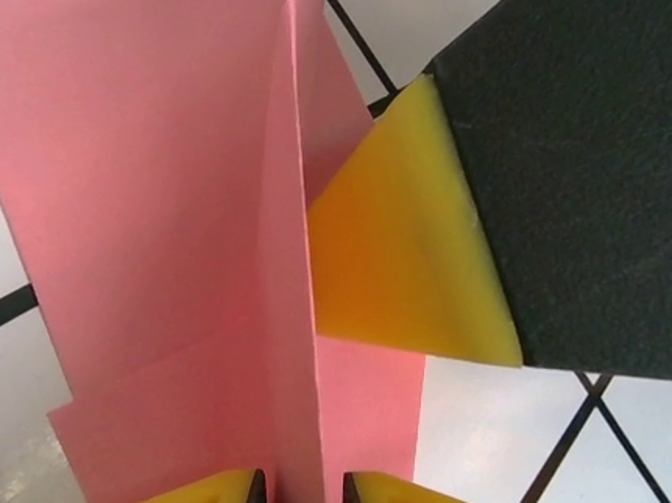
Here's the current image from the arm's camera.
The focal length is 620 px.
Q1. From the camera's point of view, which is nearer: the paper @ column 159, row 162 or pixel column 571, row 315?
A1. pixel column 571, row 315

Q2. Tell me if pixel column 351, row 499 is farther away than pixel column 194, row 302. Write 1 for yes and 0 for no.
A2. 0

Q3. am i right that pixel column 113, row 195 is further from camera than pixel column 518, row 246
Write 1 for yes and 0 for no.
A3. 1

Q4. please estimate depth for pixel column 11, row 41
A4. 11.4 cm

